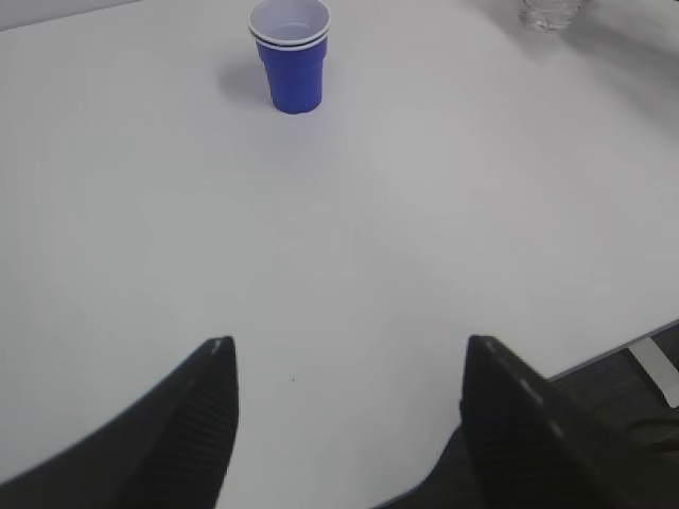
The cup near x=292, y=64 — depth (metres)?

Roughly 0.452 metres from the viewpoint.

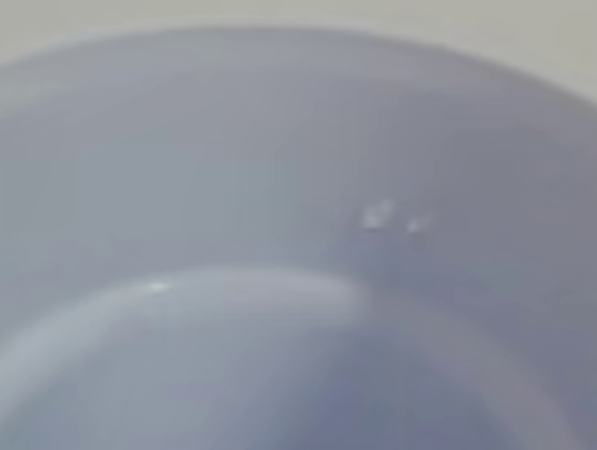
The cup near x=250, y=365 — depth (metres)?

Roughly 0.117 metres from the viewpoint.

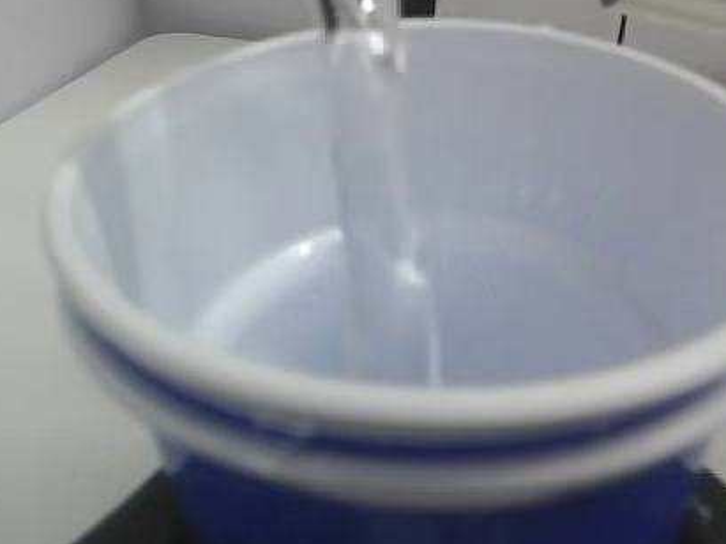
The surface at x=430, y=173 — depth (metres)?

Roughly 0.121 metres from the viewpoint.

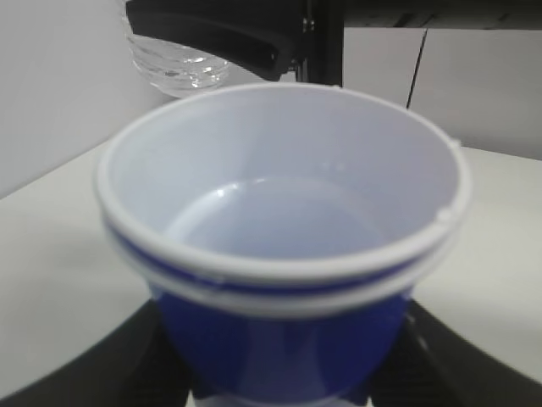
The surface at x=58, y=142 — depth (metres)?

Roughly 0.465 metres from the viewpoint.

